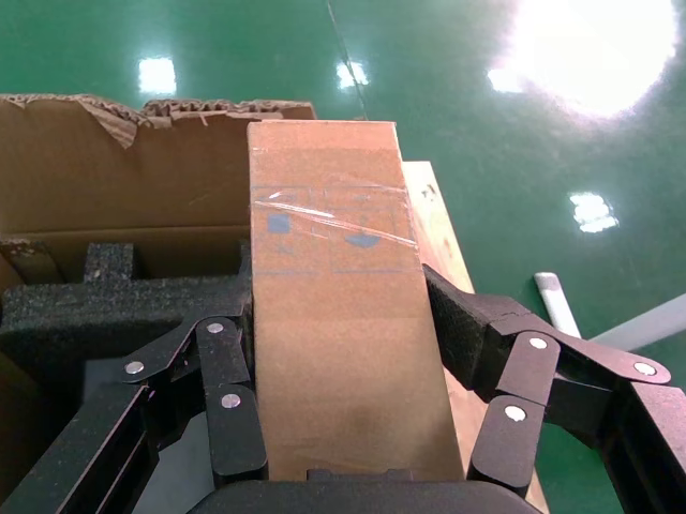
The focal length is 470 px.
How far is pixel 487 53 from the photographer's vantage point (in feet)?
6.33

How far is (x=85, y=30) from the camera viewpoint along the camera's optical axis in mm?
1437

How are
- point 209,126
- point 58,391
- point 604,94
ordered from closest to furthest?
point 209,126 < point 58,391 < point 604,94

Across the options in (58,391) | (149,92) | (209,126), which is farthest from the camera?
(149,92)

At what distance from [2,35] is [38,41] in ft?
0.33

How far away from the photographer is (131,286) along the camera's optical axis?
40.8cm

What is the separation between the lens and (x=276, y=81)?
61.81 inches

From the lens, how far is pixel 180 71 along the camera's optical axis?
147.9 centimetres

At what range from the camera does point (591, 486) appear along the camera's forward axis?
3.901 feet

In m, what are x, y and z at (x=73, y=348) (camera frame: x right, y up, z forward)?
(-0.249, -0.085, 0.411)

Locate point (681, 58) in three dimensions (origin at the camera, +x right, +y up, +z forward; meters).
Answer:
(1.546, 0.913, 2.271)

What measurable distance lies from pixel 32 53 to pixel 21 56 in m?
0.03

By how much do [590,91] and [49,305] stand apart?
7.126 feet

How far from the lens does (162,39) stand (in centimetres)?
150.8

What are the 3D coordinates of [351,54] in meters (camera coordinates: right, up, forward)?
(0.027, 0.741, 1.717)

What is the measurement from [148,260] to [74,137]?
0.17 m

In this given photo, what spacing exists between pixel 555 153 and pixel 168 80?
54.69 inches

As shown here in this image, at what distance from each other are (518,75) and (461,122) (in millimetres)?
407

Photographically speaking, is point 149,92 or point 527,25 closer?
point 149,92

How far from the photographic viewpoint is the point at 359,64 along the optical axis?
1710 millimetres

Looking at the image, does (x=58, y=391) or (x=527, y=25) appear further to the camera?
(x=527, y=25)

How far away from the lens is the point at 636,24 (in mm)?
2291
